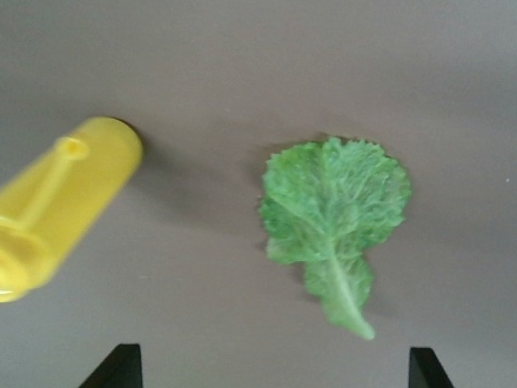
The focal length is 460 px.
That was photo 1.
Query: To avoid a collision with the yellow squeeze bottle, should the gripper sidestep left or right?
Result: Right
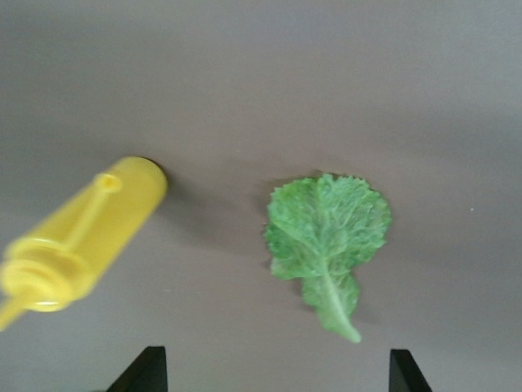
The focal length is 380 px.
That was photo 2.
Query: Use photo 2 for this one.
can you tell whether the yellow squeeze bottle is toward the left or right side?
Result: Left
